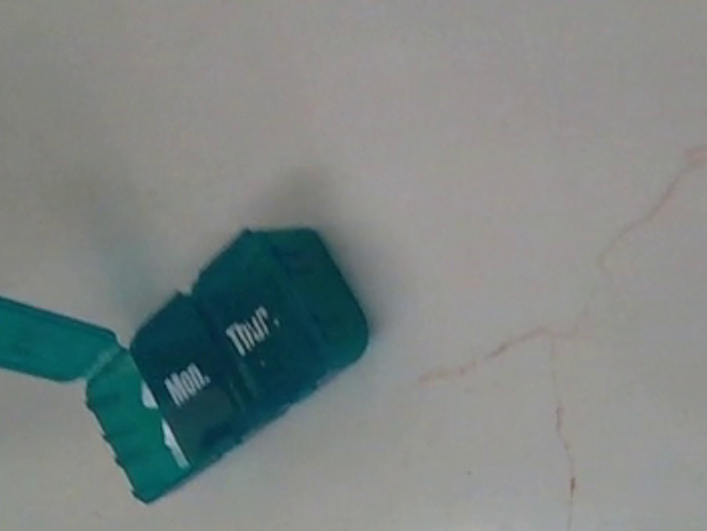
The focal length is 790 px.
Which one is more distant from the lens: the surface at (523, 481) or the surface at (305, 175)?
the surface at (305, 175)
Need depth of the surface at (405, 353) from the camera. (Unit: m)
0.191 m
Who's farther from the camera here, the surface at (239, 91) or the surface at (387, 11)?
the surface at (239, 91)
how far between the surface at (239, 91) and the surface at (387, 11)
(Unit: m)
0.049 m
